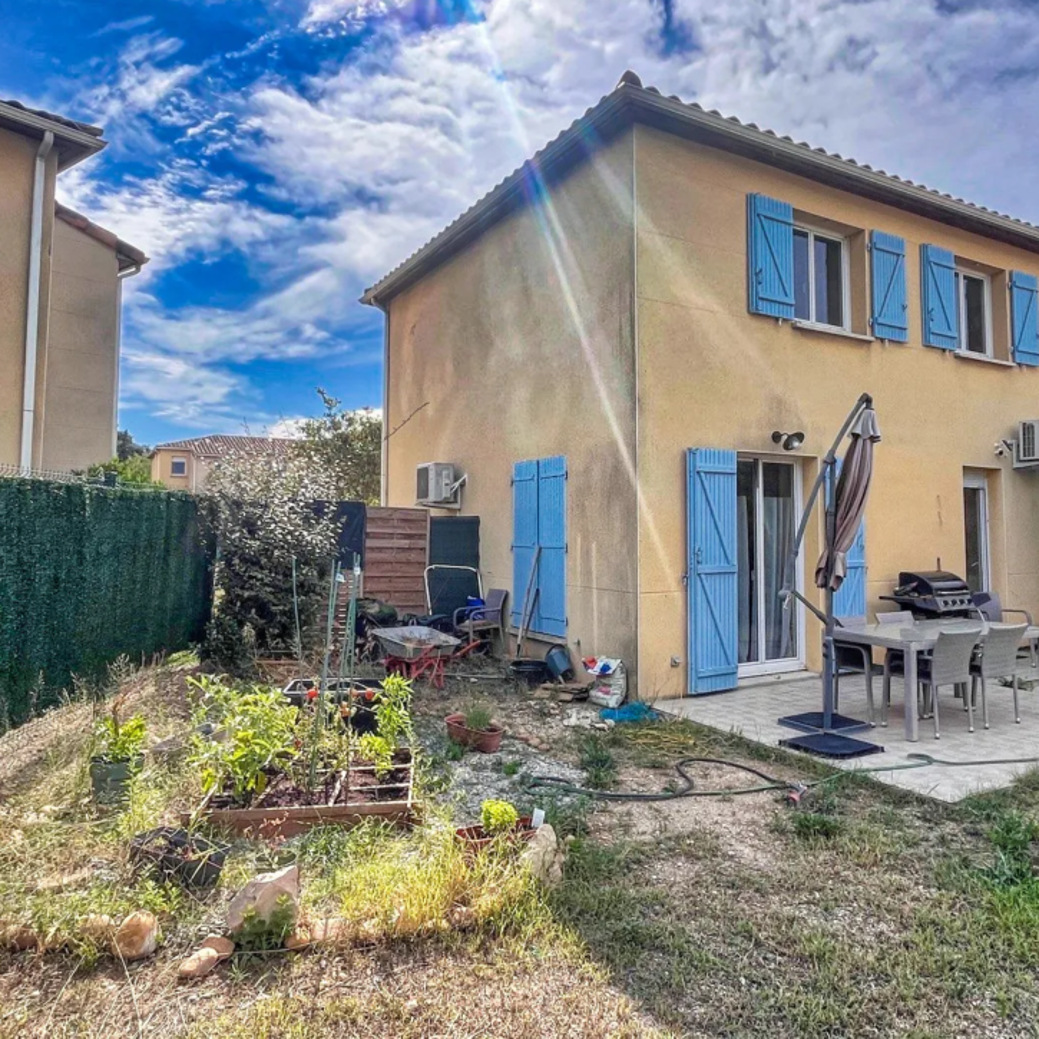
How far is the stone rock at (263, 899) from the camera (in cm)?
270.9
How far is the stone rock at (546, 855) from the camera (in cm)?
320.7
